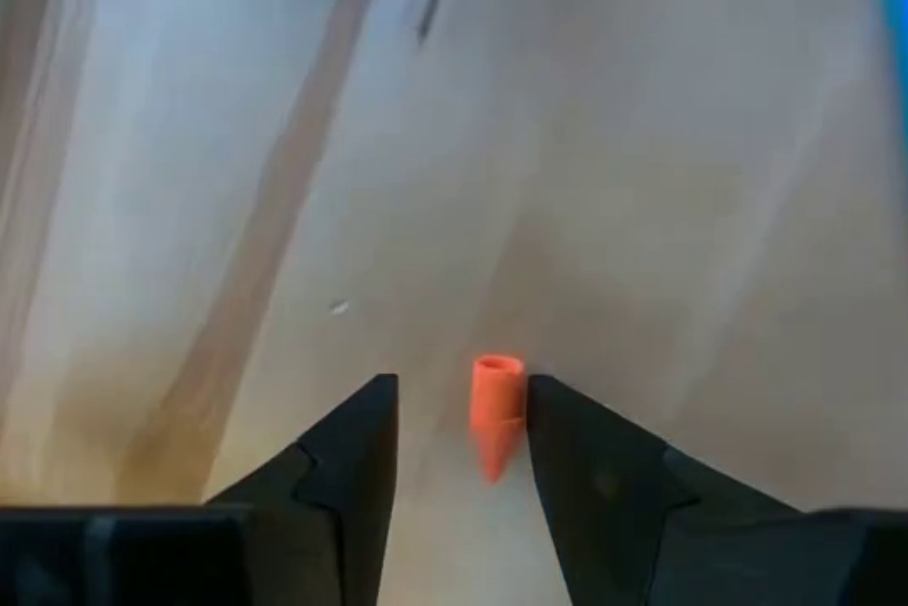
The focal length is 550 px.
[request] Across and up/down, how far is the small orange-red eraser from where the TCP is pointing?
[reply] right by 0.6 centimetres and down by 0.3 centimetres
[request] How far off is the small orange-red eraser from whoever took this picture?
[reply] 11.5 centimetres
